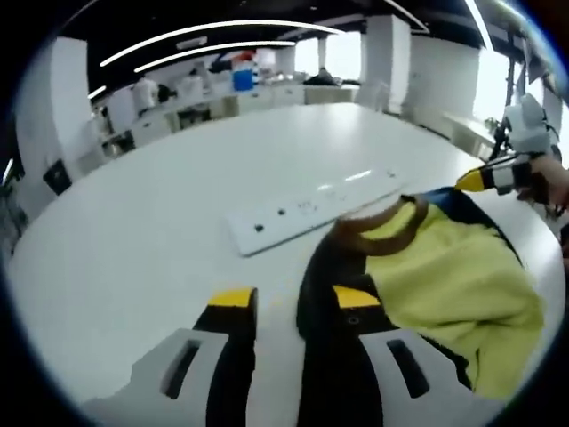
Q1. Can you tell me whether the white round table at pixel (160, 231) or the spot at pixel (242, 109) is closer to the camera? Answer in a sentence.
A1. Weighing the white round table at pixel (160, 231) against the spot at pixel (242, 109) for camera distance, the nearer is the white round table at pixel (160, 231).

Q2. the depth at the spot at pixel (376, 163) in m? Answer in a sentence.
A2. The spot at pixel (376, 163) appears at a camera distance of 0.321 metres.

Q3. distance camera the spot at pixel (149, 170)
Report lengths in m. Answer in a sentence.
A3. Along the camera's viewing axis, the spot at pixel (149, 170) is 0.340 metres out.

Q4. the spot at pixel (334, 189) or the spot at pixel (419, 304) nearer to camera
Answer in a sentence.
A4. Out of the spot at pixel (334, 189) and the spot at pixel (419, 304), closest to the camera is the spot at pixel (419, 304).

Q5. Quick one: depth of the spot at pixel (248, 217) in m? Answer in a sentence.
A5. The spot at pixel (248, 217) has a depth from the camera of 0.218 metres.

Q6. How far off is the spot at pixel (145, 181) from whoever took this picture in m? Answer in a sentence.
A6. The z-distance from the camera to the spot at pixel (145, 181) is 0.305 metres.

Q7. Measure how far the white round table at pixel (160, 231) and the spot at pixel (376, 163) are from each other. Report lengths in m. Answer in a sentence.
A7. The spot at pixel (376, 163) lies at a distance from the white round table at pixel (160, 231) of about 0.367 metres.

